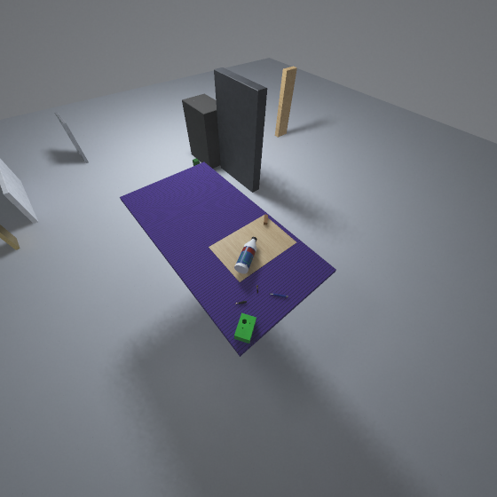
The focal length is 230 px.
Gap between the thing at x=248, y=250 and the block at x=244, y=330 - 20.6 cm
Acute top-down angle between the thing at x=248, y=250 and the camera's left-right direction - 71 degrees
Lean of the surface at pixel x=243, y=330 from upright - 90 degrees
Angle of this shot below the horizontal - 53 degrees
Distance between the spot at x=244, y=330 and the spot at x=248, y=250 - 37.8 cm
